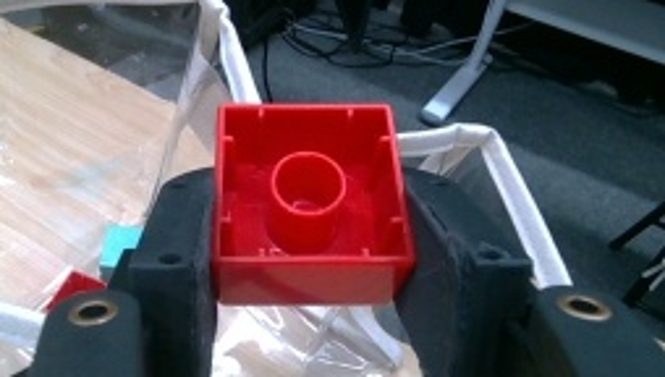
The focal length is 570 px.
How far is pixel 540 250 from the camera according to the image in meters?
0.211

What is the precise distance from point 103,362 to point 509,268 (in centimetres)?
5.0

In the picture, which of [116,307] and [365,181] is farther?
[365,181]

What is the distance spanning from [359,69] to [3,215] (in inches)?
62.84

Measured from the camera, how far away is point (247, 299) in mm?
95

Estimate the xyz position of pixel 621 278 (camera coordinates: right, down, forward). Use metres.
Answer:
(0.660, 0.207, 1.412)

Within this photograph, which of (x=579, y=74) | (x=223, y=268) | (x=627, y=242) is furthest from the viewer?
(x=579, y=74)

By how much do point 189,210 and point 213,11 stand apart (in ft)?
0.559

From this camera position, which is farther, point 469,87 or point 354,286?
point 469,87

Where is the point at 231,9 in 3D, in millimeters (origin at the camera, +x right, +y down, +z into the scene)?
(-296, -526, 1630)

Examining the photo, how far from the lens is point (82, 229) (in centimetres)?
37.4

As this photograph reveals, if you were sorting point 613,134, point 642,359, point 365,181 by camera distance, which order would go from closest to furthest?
point 642,359 → point 365,181 → point 613,134

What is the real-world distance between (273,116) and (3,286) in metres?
0.307

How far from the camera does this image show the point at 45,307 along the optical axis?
1.029ft

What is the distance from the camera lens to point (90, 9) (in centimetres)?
21.3

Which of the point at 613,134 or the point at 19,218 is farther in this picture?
the point at 613,134

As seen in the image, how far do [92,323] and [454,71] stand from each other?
6.607 feet

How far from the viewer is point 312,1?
2.045 metres

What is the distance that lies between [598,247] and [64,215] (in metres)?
1.380

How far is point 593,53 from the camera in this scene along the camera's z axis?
6.622 feet

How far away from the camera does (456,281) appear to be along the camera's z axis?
0.253 ft

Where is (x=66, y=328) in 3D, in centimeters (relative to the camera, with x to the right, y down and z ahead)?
(-3.0, 1.6, 6.1)

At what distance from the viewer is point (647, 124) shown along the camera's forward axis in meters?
1.966
